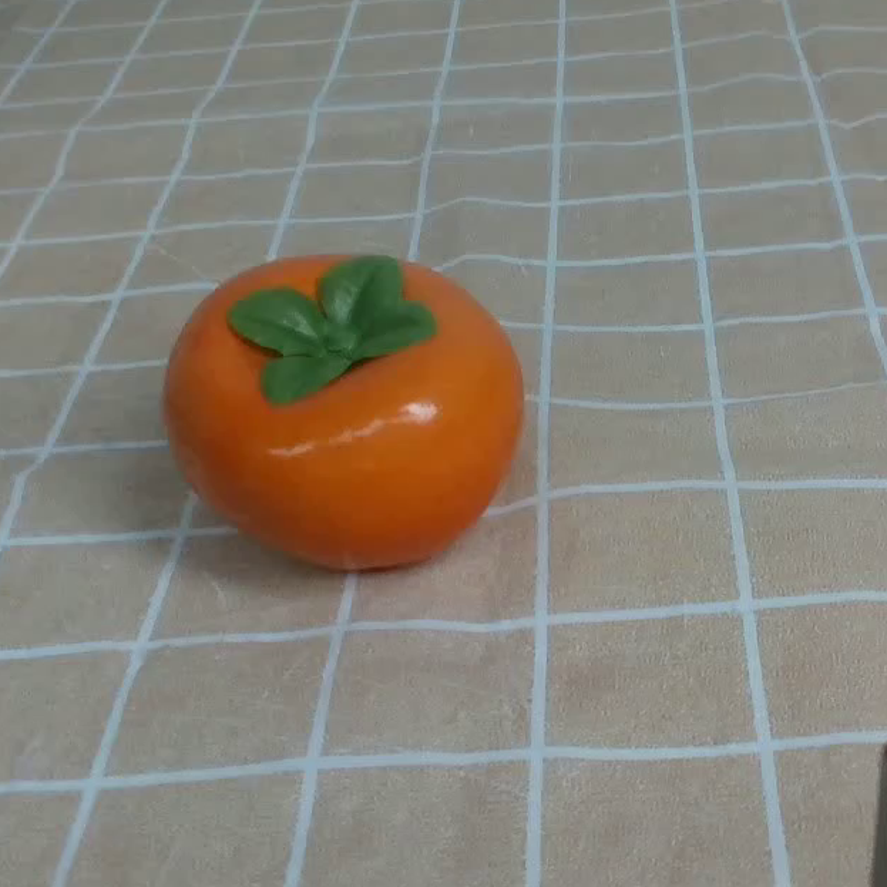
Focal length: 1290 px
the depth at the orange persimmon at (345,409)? About 29.1 cm.
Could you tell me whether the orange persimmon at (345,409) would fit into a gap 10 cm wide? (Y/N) Y.
